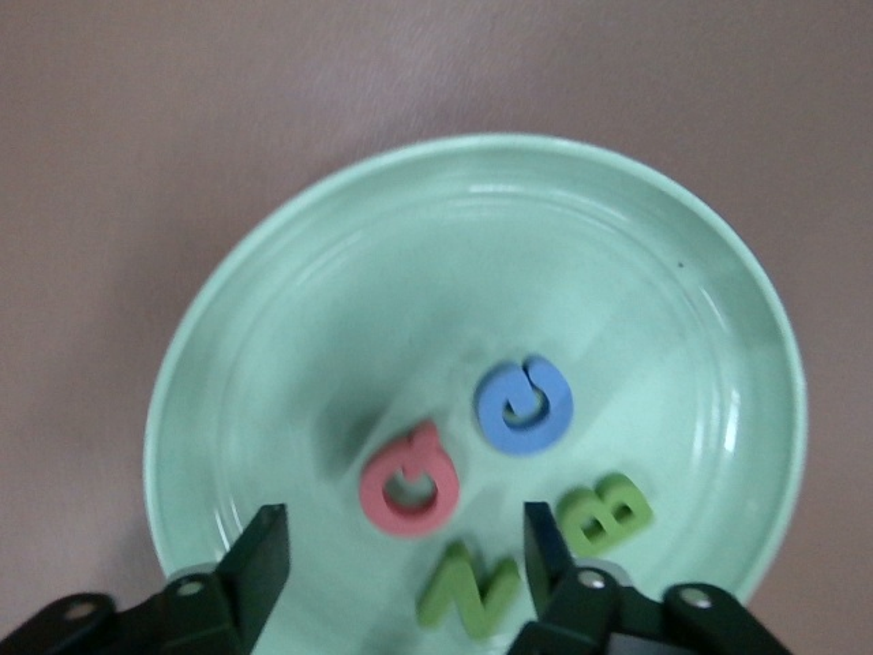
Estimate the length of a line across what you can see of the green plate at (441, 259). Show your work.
Physical size: about 18.7 cm
Opposite edges: (154, 395), (804, 395)
Size in pixels = 804 - 154 = 650 px
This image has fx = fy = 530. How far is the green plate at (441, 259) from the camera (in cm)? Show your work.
Distance = focal length * physical size / size in pixels = 530 * 18.7 / 650 = 15.2 cm
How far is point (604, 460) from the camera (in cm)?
18.6
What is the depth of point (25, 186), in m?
0.147
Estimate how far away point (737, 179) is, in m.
0.171
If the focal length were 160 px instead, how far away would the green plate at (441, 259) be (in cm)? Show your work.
Distance = focal length * physical size / size in pixels = 160 * 18.7 / 650 = 4.6 cm
